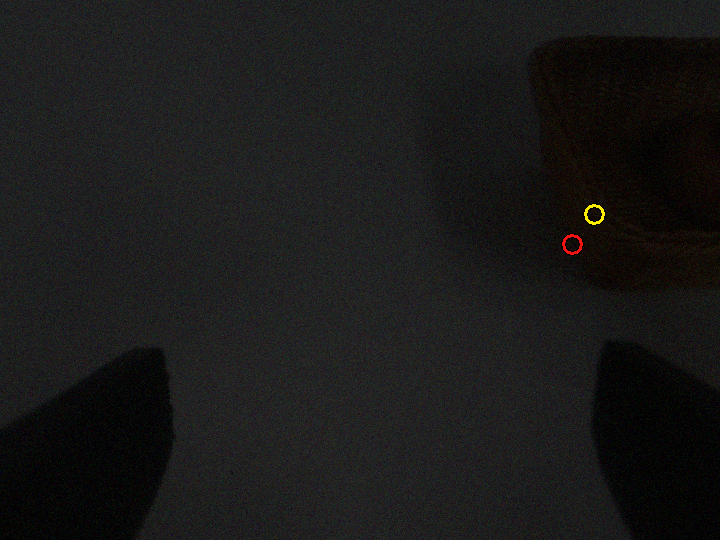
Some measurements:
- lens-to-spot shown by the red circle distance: 43 centimetres
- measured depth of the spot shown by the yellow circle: 38 centimetres
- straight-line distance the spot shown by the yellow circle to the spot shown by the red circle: 5 centimetres
